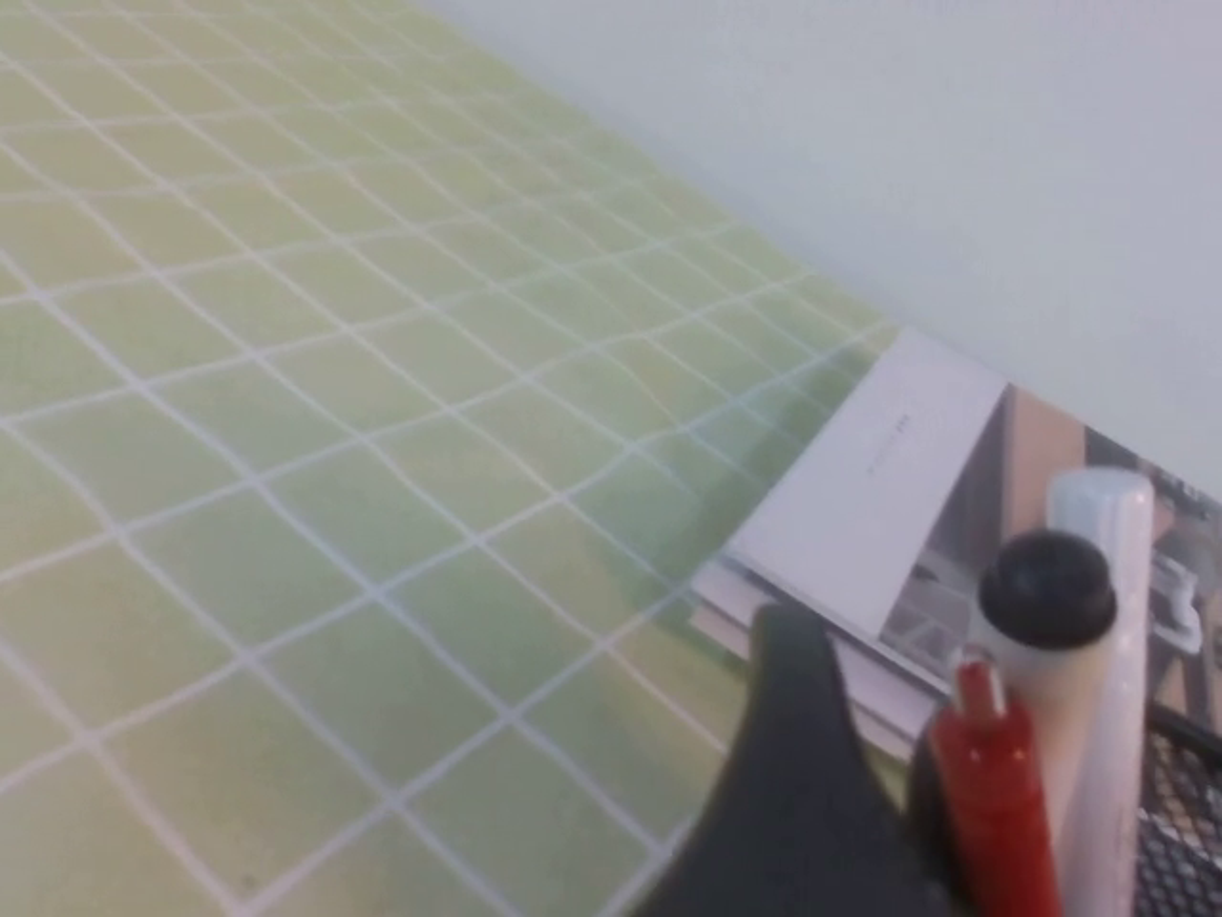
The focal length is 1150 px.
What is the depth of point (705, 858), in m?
0.07
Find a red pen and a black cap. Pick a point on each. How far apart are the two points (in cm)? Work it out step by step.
Red pen: at (997, 810), depth ≈ 14.2 cm
Black cap: at (1045, 614), depth ≈ 13.7 cm
Gap in the image plane ≈ 2.5 cm
Depth gap = 14.2 - 13.7 = 0.5 cm
Total distance = sqrt(gap in the image plane^2 + depth gap^2) = sqrt(2.5^2 + 0.5^2) = 2.5 cm
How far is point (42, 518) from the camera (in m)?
0.27
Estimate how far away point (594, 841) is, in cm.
25.8
